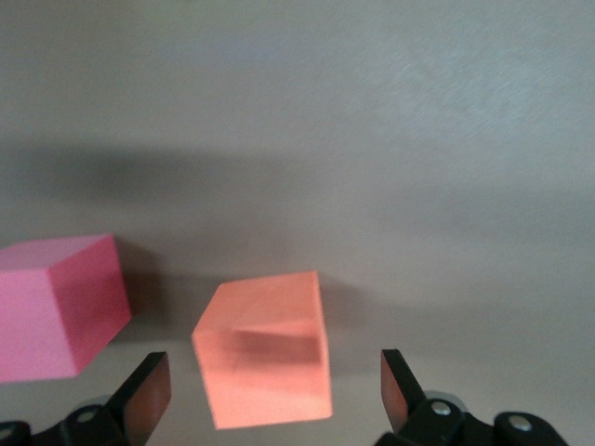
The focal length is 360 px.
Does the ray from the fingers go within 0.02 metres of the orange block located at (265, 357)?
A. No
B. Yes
B
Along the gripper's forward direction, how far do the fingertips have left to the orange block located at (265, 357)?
0.6 centimetres.
